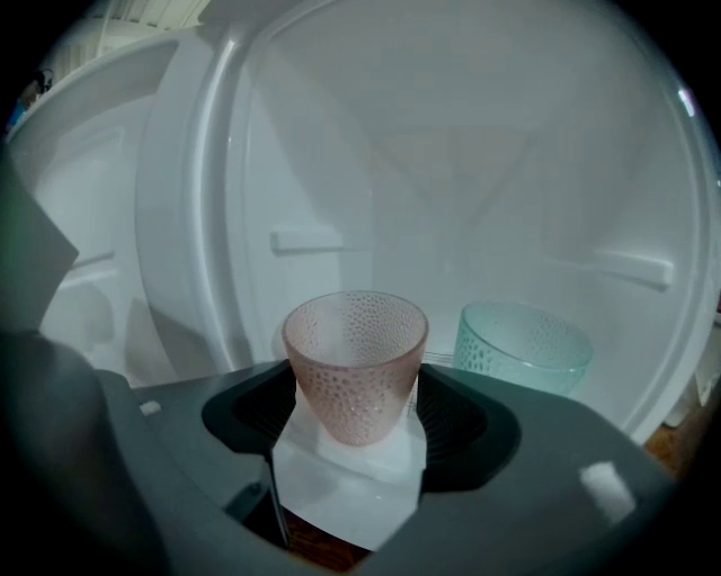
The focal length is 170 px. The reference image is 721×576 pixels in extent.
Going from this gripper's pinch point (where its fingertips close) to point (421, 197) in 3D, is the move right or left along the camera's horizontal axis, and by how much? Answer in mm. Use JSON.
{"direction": "right", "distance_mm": 79}

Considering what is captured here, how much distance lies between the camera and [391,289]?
0.214m

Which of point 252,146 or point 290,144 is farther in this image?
point 290,144

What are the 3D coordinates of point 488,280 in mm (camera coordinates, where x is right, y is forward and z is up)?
(148, 166, 4)

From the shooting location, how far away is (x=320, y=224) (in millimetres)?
133

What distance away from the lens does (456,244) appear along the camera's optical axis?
0.566ft

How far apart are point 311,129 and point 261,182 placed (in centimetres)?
7.3

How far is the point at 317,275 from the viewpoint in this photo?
0.137 m

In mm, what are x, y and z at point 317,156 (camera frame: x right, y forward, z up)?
(-35, 118, 106)

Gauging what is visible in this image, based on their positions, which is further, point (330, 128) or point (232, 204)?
point (330, 128)

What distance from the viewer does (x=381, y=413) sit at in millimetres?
68

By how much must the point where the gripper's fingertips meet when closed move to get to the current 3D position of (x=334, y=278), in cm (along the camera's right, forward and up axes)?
(-1.7, 5.1, 5.9)

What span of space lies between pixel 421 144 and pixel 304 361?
237 mm

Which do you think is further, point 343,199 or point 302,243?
point 343,199

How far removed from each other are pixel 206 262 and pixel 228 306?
27 mm

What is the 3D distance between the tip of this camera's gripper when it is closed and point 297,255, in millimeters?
83

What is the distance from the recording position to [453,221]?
168mm

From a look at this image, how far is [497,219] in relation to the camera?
148mm

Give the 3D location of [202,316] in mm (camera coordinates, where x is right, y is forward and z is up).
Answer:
(-91, 76, -19)

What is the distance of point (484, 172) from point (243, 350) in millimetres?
270

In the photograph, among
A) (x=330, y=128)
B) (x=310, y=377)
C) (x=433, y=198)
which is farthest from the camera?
(x=433, y=198)

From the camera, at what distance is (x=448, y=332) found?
199mm

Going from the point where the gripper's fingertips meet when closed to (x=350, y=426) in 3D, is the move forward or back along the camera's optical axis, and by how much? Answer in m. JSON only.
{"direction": "back", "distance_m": 0.037}

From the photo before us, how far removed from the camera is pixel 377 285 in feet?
0.720

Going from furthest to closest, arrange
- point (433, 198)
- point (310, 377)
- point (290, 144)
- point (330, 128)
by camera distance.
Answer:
point (433, 198), point (330, 128), point (290, 144), point (310, 377)

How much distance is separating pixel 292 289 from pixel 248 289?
0.033 metres

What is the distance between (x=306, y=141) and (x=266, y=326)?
0.460ft
